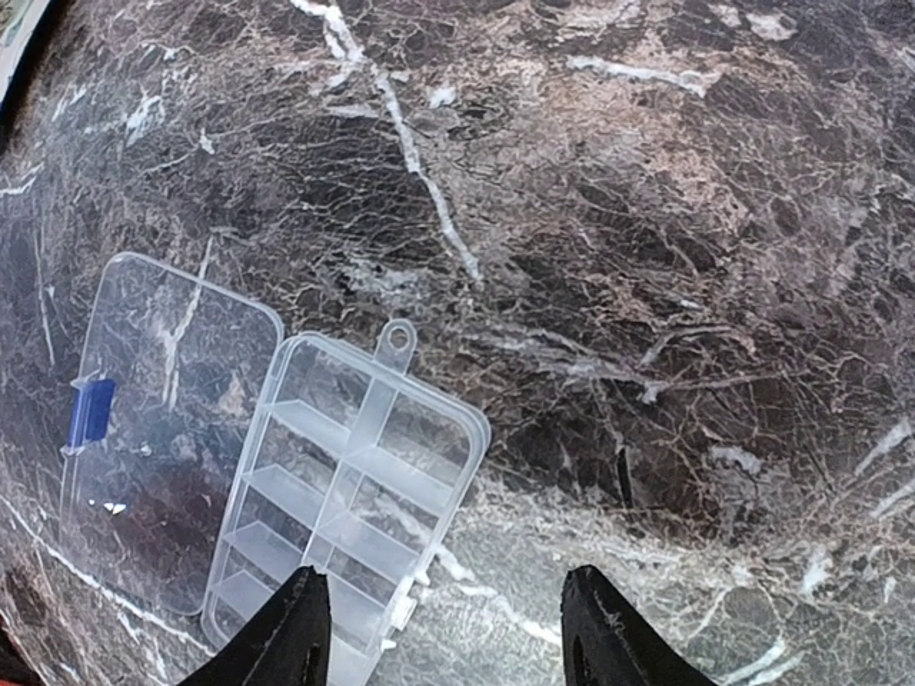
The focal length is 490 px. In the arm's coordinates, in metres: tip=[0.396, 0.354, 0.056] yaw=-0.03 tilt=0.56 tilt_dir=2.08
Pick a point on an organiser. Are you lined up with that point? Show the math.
Organiser: at (236, 496)
Where the gripper would land: (492, 528)
Error right in the image: about -0.083 m
Error up in the image: about 0.004 m
Image right, in the arm's axes = (cos(yaw), sin(yaw)) = (cos(-0.03), sin(-0.03)) = (1.000, -0.030)
Image up, in the arm's axes = (-sin(yaw), cos(yaw)) = (0.030, 1.000)
Move = error right * image right + error up * image up = -0.083 * (1.000, -0.030) + 0.004 * (0.030, 1.000) = (-0.083, 0.006) m
New position = tip + move = (0.396, 0.354) + (-0.083, 0.006) = (0.313, 0.360) m
Length of the move = sqrt((-0.083)^2 + 0.006^2) = 0.083 m
Lined up (within 0.02 m)? 0.083 >= 0.02, so no
